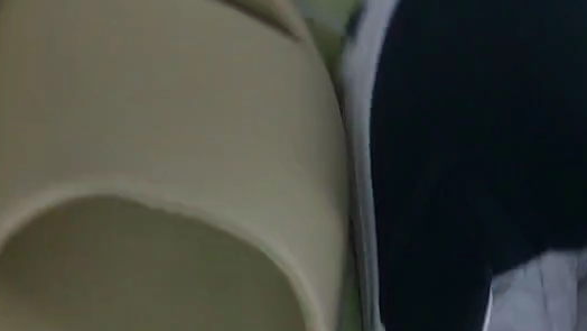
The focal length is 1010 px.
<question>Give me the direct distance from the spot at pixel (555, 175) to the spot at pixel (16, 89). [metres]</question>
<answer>0.136</answer>
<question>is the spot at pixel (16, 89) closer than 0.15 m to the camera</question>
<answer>no</answer>
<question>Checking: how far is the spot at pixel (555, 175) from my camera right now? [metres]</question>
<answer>0.266</answer>
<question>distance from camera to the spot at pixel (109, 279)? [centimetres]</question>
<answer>27.9</answer>
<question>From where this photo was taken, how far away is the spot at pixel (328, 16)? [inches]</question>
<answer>13.9</answer>
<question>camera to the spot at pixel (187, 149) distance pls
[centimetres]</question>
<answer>23.7</answer>
